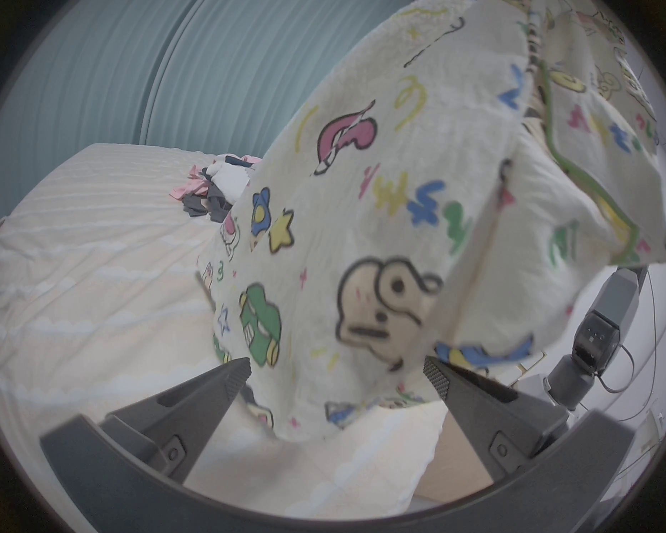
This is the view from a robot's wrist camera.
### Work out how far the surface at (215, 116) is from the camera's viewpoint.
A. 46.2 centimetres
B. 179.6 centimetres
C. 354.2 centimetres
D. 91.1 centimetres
D

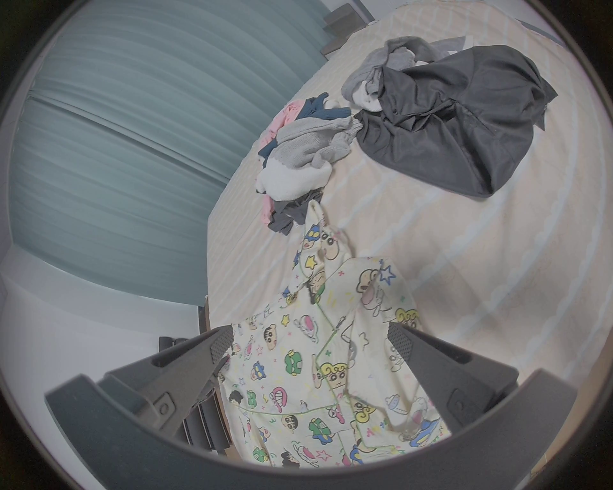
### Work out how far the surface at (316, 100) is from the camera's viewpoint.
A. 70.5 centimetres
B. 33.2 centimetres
B

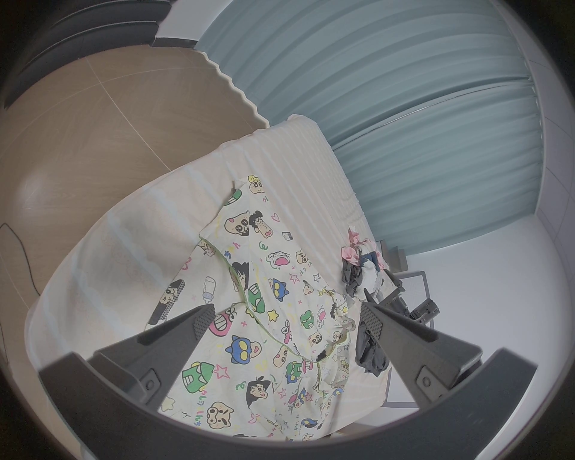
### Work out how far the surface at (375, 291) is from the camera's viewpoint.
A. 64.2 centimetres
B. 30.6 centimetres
A

